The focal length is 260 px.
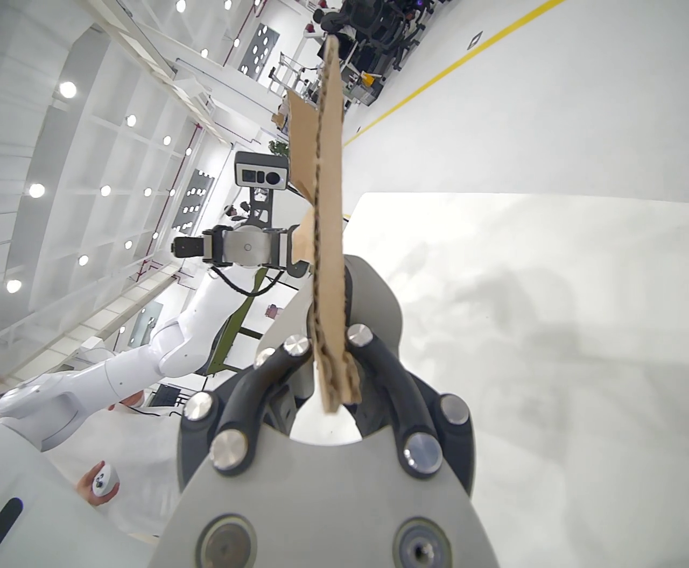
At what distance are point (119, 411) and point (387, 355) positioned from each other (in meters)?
1.098

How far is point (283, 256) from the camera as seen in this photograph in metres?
0.307

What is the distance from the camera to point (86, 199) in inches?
164.79

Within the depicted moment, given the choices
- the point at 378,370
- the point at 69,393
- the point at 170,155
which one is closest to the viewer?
the point at 378,370

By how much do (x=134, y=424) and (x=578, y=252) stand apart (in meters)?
1.143

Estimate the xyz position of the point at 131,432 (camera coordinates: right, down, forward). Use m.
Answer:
(-0.646, 0.515, 0.737)

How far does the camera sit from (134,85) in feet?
13.449

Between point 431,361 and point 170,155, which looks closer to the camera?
point 431,361

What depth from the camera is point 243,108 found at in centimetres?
422.1

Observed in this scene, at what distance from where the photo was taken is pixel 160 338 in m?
0.515

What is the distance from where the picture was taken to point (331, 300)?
0.271 ft

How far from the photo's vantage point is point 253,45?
5182 mm

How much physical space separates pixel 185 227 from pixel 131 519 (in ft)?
22.613

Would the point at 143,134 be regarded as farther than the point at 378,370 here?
Yes

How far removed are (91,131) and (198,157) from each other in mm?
2535

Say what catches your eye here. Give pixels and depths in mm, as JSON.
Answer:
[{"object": "cardboard", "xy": [328, 225], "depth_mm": 83}]

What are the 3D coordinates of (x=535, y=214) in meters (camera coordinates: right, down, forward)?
(0.192, -0.052, 0.239)

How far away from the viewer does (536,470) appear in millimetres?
162
